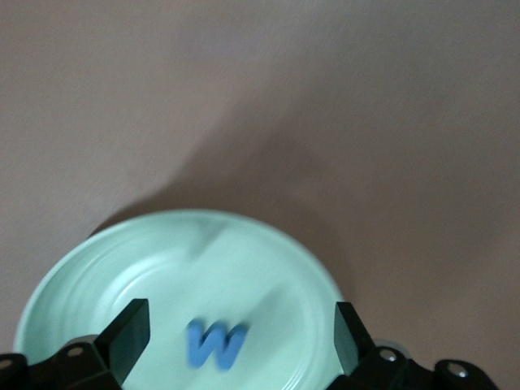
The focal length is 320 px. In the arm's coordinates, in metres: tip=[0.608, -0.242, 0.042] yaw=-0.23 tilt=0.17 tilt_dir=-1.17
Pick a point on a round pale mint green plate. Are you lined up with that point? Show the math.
Round pale mint green plate: at (212, 267)
Spot straight below the gripper: (239, 278)
Offset right in the image ≈ -0.018 m
Offset up in the image ≈ 0.009 m
Image right, in the arm's axes = (cos(yaw), sin(yaw)) = (cos(-0.23), sin(-0.23)) = (0.974, -0.228)
Image up, in the arm's axes = (-sin(yaw), cos(yaw)) = (0.228, 0.974)
Move = offset right × image right + offset up × image up = -0.018 × (0.974, -0.228) + 0.009 × (0.228, 0.974) = (-0.015, 0.013) m
Goal = tip + move = (0.608, -0.242) + (-0.015, 0.013) = (0.593, -0.229) m
Distance to move = √((-0.015)² + 0.013²) = 0.01985 m
Lined up (within 0.02 m)? 0.01985 < 0.02, so yes
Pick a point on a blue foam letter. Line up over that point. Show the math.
Blue foam letter: at (226, 345)
Spot straight below the gripper: (239, 278)
Offset right in the image ≈ -0.012 m
Offset up in the image ≈ -0.047 m
Image right, in the arm's axes = (cos(yaw), sin(yaw)) = (cos(-0.23), sin(-0.23)) = (0.974, -0.228)
Image up, in the arm's axes = (-sin(yaw), cos(yaw)) = (0.228, 0.974)
Move = offset right × image right + offset up × image up = -0.012 × (0.974, -0.228) + (-0.047) × (0.228, 0.974) = (-0.022, -0.043) m
Goal = tip + move = (0.608, -0.242) + (-0.022, -0.043) = (0.586, -0.285) m
Distance to move = √((-0.022)² + (-0.043)²) = 0.048 m
Lined up to begin with (within 0.02 m)? 0.048 ≥ 0.02, so no
